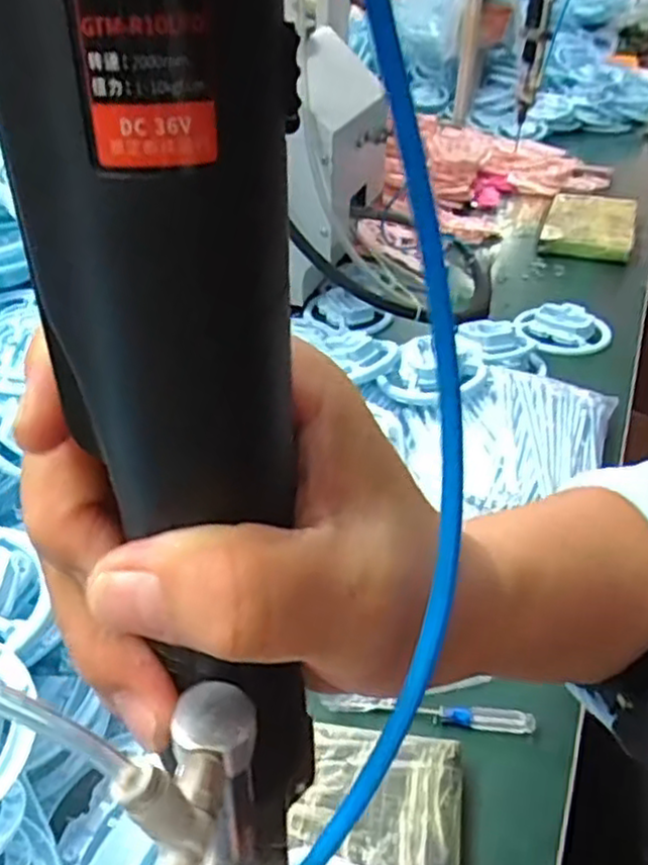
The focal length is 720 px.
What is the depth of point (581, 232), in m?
1.035
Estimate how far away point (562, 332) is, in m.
0.803
